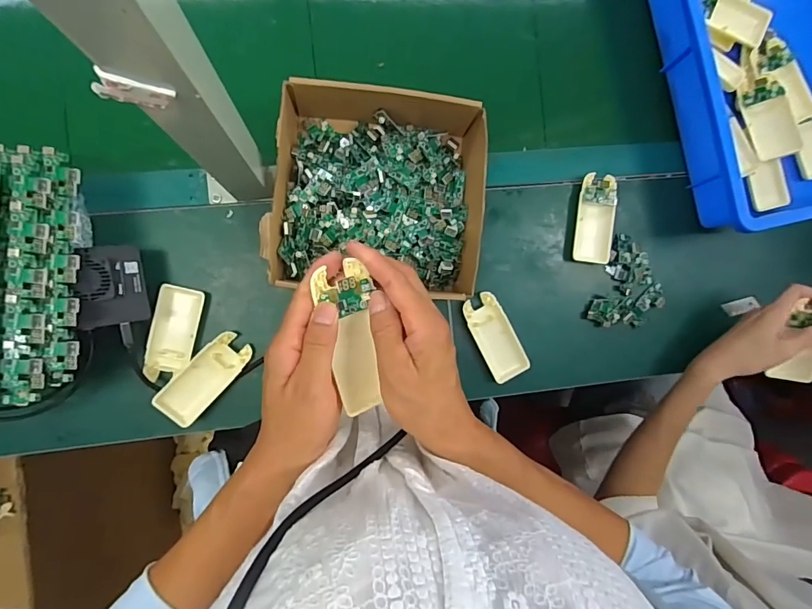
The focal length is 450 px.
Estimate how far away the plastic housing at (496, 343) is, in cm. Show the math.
Edges: (478, 294), (518, 375)
Actual size ≈ 10.8 cm
Size in the image = √((518 - 478)² + (375 - 294)²) = 90 px
Depth = focal length · actual size / size in the image = 450 · 10.8 / 90 = 54.0 cm
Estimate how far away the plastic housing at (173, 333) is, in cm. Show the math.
Edges: (178, 286), (155, 383)
Actual size ≈ 10.9 cm
Size in the image = √((178 - 155)² + (383 - 286)²) = 100 px
Depth = focal length · actual size / size in the image = 450 · 10.9 / 100 = 49.0 cm
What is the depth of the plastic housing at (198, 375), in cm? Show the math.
Edges: (236, 333), (160, 412)
Actual size ≈ 11.8 cm
Size in the image = √((236 - 160)² + (412 - 333)²) = 110 px
Depth = focal length · actual size / size in the image = 450 · 11.8 / 110 = 48.3 cm
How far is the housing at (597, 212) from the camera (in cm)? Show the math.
Edges: (595, 172), (584, 263)
Actual size ≈ 11.2 cm
Size in the image = √((595 - 584)² + (263 - 172)²) = 92 px
Depth = focal length · actual size / size in the image = 450 · 11.2 / 92 = 54.8 cm
